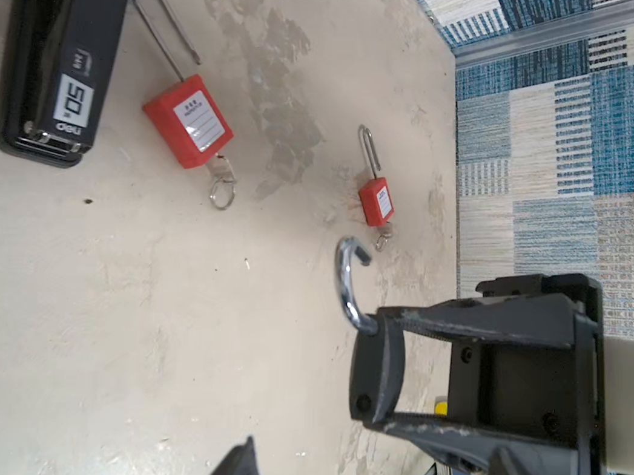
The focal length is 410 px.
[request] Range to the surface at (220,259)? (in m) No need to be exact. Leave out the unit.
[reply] 0.32
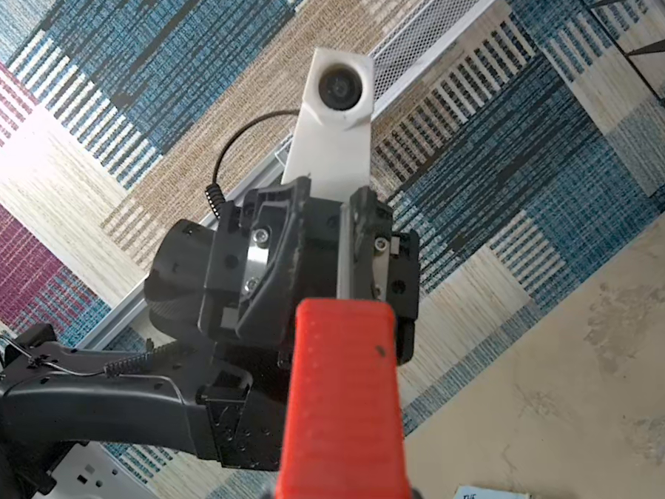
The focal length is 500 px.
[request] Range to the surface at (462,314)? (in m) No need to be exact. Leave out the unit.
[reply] 0.75
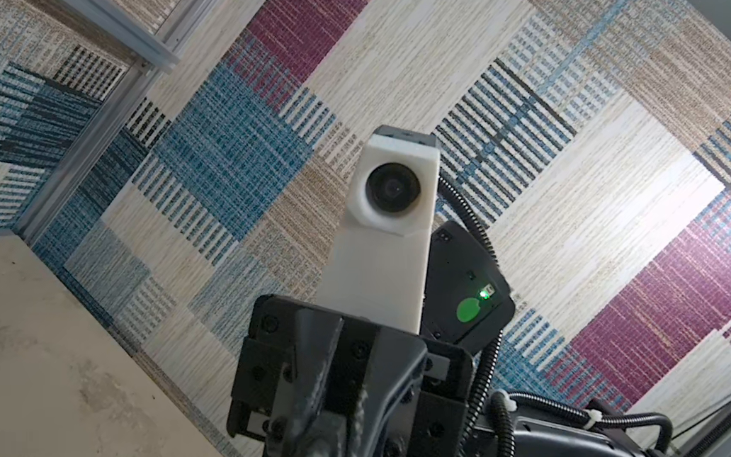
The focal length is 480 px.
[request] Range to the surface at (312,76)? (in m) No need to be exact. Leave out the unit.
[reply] 0.77
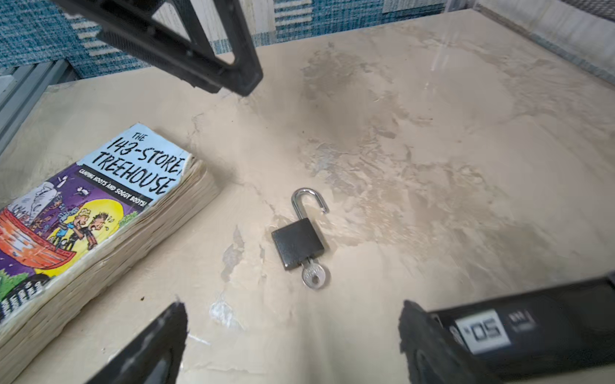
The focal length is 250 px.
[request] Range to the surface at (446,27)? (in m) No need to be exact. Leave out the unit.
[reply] 0.40
